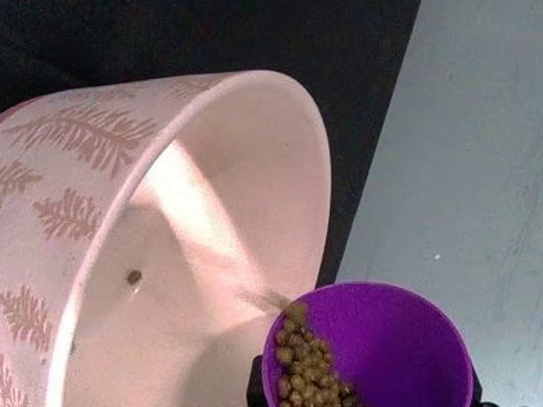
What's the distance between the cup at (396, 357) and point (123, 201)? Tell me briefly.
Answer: Straight line: 10cm.
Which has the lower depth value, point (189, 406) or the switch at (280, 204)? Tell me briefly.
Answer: I can't tell, because I don't see any switch.
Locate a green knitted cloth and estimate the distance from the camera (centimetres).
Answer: I don't see the green knitted cloth anywhere in the frame.
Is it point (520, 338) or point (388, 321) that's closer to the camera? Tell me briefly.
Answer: Point (388, 321), by the look of it.
